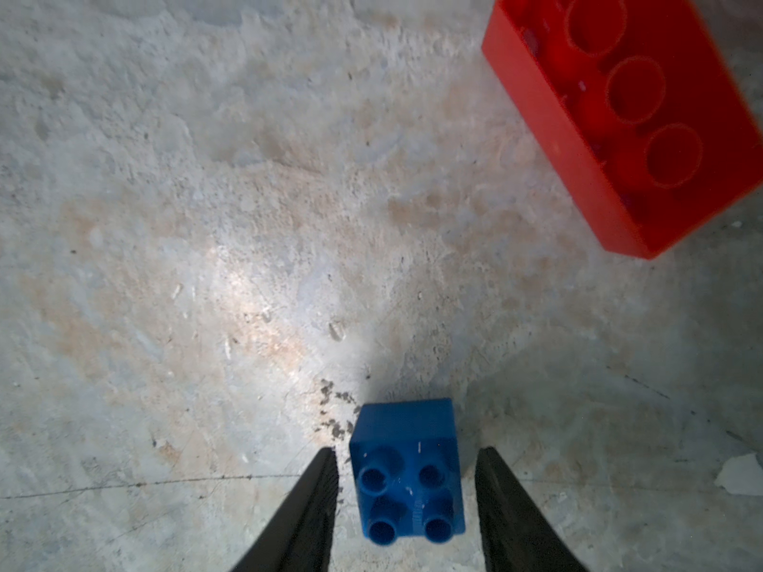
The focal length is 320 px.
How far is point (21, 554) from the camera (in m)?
0.135
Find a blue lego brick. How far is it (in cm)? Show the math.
Position in the image: (405, 439)
Edge pixels: (356, 478), (459, 468)
Span in the image = √((459 − 356)² + (478 − 468)²) = 103 px
Physical span ≈ 2.8 cm
Depth = focal length × physical span / span in the image = 320 × 2.8 / 103 = 8.7 cm
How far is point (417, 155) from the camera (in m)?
0.097
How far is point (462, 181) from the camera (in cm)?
9.7
